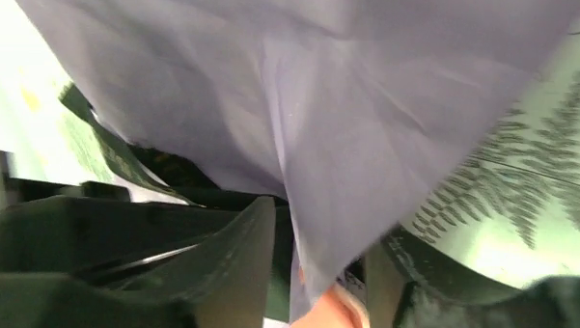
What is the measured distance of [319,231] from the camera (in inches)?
5.51

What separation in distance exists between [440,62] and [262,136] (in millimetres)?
83

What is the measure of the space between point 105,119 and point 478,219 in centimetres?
17.0

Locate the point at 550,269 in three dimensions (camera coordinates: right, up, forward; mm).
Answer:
(85, -35, 131)

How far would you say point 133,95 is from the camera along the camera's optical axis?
0.188 meters

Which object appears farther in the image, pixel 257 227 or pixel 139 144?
pixel 139 144

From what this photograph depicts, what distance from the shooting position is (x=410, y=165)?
12.6cm

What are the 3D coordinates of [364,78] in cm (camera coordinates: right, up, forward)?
(2.3, 2.6, 12.7)

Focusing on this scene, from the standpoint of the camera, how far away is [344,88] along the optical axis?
0.428 ft

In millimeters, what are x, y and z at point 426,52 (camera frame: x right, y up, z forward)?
(39, 32, 117)

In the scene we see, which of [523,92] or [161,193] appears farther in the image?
[161,193]

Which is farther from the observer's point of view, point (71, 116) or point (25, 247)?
point (71, 116)

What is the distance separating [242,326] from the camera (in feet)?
0.296

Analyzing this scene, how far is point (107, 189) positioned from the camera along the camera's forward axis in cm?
18.5

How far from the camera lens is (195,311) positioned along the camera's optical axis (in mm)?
57

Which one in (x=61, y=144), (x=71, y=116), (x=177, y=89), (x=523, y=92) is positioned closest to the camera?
(x=523, y=92)

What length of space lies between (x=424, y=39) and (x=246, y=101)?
76 millimetres

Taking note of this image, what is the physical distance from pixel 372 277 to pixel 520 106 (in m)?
0.064

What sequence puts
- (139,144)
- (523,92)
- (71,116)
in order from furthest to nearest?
(71,116)
(139,144)
(523,92)

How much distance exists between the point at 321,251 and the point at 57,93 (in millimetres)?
405

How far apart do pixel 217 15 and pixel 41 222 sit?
85mm

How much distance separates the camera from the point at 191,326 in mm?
57

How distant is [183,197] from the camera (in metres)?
0.206
